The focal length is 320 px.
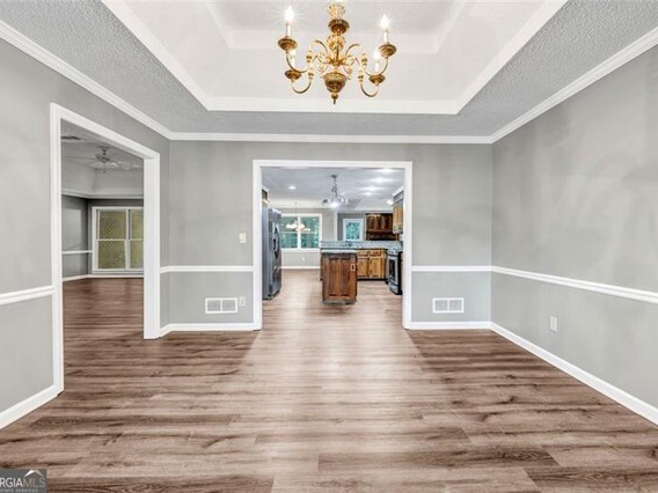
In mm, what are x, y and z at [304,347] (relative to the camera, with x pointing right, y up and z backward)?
(-268, -1138, -3600)

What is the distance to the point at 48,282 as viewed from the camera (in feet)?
8.23

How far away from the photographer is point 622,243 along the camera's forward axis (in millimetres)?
2251

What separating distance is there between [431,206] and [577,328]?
2.12m

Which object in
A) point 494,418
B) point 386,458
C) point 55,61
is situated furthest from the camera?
point 55,61

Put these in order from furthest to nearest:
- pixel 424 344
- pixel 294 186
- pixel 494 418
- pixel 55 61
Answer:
pixel 294 186
pixel 424 344
pixel 55 61
pixel 494 418

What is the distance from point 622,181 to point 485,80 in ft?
4.38

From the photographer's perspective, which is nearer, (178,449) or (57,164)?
(178,449)

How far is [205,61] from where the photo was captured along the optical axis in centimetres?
303

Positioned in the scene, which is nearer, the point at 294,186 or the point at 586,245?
the point at 586,245

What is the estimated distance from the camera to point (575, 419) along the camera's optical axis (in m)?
2.06

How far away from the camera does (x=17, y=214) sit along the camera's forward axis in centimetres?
228

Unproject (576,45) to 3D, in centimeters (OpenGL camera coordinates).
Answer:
(175, 142, -216)

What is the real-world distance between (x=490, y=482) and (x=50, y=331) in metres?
3.12

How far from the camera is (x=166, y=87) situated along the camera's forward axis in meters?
2.97

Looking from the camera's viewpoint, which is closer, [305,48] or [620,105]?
[620,105]

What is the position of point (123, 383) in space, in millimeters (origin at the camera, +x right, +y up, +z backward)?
(-1710, -1148, -2764)

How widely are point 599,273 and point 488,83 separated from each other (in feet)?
6.04

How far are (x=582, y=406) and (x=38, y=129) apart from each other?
440 centimetres

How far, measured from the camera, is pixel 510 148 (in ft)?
12.2

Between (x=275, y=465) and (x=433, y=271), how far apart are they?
3.13 metres

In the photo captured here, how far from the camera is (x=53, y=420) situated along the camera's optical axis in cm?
222

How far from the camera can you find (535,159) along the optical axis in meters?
3.24
